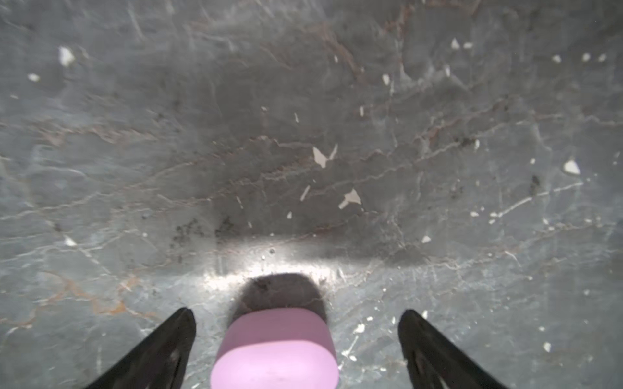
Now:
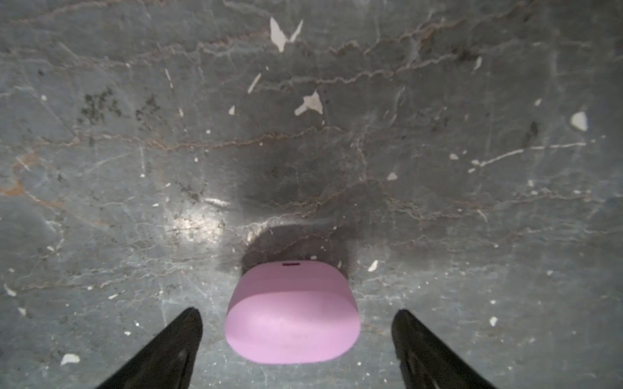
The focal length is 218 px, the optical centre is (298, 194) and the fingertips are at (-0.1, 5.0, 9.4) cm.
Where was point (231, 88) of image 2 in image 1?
[288, 200]
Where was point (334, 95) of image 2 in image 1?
[368, 189]
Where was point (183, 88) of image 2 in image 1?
[250, 207]
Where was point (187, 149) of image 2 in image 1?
[255, 251]
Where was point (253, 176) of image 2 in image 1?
[311, 261]
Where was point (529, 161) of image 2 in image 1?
[539, 205]
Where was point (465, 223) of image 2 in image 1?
[498, 264]
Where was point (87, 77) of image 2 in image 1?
[178, 214]
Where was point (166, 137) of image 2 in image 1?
[239, 245]
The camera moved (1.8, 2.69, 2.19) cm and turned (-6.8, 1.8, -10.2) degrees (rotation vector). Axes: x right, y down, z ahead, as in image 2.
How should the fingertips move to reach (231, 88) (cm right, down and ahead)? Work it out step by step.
Same point in image 1: (288, 200)
Lens distortion: small, but non-square pixels can throw off triangulation
Estimated depth: about 8.3 cm
Right of the camera: about -2.6 cm
Down from the camera: about -3.8 cm
Offset = (right, down, depth) - fingertips = (-2.6, -3.8, 8.3) - (-0.1, 5.0, 9.4) = (-2.5, -8.8, -1.1) cm
If I closed now, would that point be between the fingertips? no
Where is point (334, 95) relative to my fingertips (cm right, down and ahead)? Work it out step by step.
Same point in image 1: (368, 189)
Lens distortion: small
With the camera's turn undone = (368, 189) rotated by (6.8, -1.8, 10.2) degrees = (363, 175)
Disparity in y = 175 - 95 = 80 px
Pixels from centre = 175 - 194 = -19 px
Depth = (focal length * move down - pixels from centre * move ahead) / disparity = (218 * 2.69 - (-19) * 2.19) / 80 = (586.42 - (-41.61)) / 80 = 628.03 / 80 = 7.9 cm
Right of the camera: about 1.3 cm
Down from the camera: about -3.4 cm
Offset = (right, down, depth) - fingertips = (1.3, -3.4, 7.9) - (-0.1, 5.0, 9.4) = (1.4, -8.4, -1.5) cm
If I closed now, would that point be between the fingertips? no
